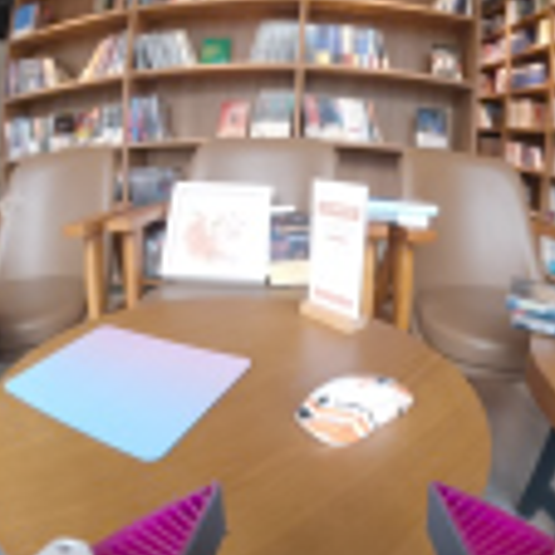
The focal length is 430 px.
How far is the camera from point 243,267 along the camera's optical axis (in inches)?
45.13

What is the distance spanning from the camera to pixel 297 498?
0.311 m

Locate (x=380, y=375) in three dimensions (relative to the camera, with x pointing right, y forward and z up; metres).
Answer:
(0.123, 0.497, -0.117)

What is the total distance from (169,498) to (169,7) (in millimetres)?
2167

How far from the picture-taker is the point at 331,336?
23.75 inches

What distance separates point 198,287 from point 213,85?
153.9 centimetres

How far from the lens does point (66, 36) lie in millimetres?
1947

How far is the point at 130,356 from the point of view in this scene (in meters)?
0.534

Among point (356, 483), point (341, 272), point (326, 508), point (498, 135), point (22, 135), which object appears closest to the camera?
point (326, 508)

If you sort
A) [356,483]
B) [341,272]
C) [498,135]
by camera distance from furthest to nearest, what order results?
[498,135] → [341,272] → [356,483]

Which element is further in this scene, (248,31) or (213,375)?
(248,31)

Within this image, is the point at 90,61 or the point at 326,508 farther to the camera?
the point at 90,61

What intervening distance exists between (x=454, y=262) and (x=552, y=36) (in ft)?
8.389

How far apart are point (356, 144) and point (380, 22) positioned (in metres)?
0.785

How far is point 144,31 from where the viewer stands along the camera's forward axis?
1.950m

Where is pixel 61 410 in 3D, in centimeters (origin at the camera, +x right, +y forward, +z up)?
(-23.9, 40.8, -13.4)

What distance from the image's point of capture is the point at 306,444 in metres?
0.377

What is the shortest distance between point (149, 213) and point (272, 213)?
338 mm

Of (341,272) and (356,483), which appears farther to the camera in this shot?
(341,272)

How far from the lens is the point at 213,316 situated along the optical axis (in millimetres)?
661

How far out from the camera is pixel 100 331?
0.602 m

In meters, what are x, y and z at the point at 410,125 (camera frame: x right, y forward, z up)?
(0.694, 2.167, 0.847)

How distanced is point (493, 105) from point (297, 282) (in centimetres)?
395.8
